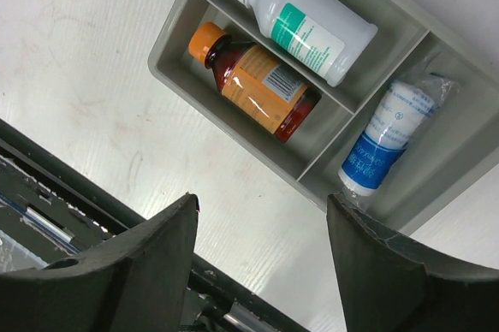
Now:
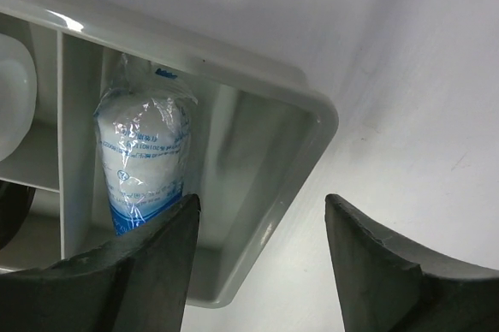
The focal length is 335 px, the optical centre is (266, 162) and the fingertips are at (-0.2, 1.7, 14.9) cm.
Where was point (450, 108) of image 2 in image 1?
out of view
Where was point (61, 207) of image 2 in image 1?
[346, 124]
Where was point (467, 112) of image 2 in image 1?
out of view
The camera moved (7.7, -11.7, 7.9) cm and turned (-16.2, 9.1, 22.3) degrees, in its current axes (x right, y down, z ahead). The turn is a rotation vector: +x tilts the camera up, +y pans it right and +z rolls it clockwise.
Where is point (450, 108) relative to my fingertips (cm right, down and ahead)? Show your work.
In image 1: out of view, so can't triangulate
Depth by eye ≈ 14.9 cm
Right of the camera ≈ 8.3 cm
Down from the camera ≈ -2.5 cm
From the fingertips = (right, down, depth) − fingertips = (8.3, -2.5, 14.9) − (-0.2, 1.7, 14.9) = (8.5, -4.2, 0.0) cm
Would closing now pinch that exact spot? no
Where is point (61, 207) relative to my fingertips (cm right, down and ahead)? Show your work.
In image 1: (346, 124)
Lens distortion: small
With the camera's turn undone = (346, 124) rotated by (16.2, -9.1, -22.3) degrees = (256, 6)
Disparity in y = 6 − 207 = -201 px
Pixels from centre = 6 − 162 = -156 px
Depth = (focal length × move down − pixels from centre × move ahead) ÷ disparity = (335 × (-11.7) − (-156) × 7.9) ÷ (-201) = (-3919.5 − (-1232.4)) ÷ (-201) = -2687.1 ÷ (-201) = 13.4 cm
Right of the camera = (x − centre x) × depth ÷ focal length = (61 − 266) × 13.4 ÷ 335 = -8.2 cm
Down from the camera = (y − centre y) × depth ÷ focal length = (207 − 162) × 13.4 ÷ 335 = 1.8 cm
From the fingertips = (right, down, depth) − fingertips = (-8.2, 1.8, 13.4) − (-0.2, 1.7, 14.9) = (-8.0, 0.1, -1.5) cm
Would closing now pinch that exact spot? no
